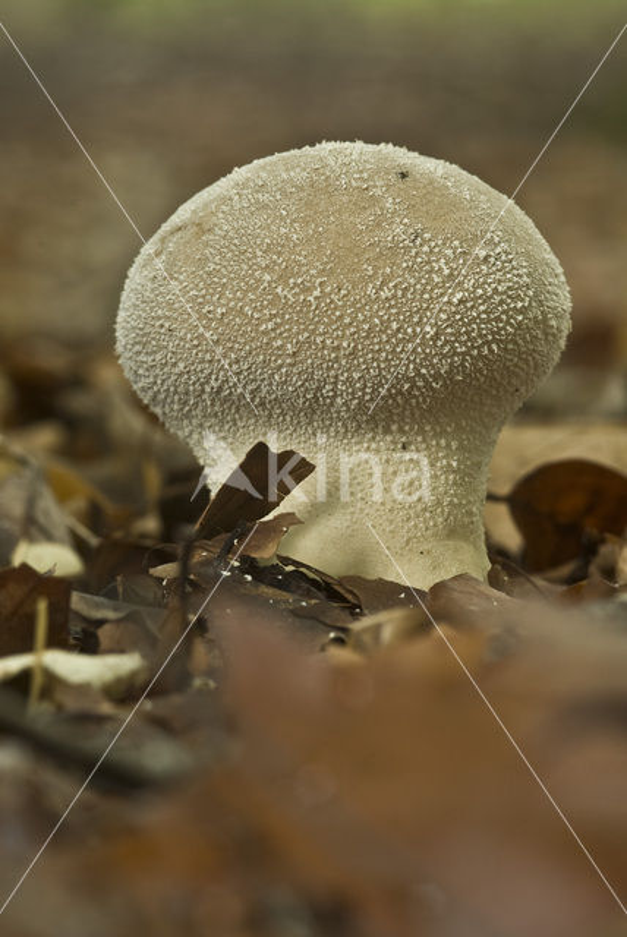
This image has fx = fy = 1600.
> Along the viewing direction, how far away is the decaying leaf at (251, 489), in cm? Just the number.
27
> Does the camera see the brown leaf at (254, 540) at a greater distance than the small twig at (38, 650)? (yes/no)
Yes
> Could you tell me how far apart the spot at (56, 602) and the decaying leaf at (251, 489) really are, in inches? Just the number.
2
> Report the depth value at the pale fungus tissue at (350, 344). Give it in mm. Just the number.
271
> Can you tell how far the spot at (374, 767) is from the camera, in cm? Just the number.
18
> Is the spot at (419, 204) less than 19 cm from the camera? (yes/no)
No
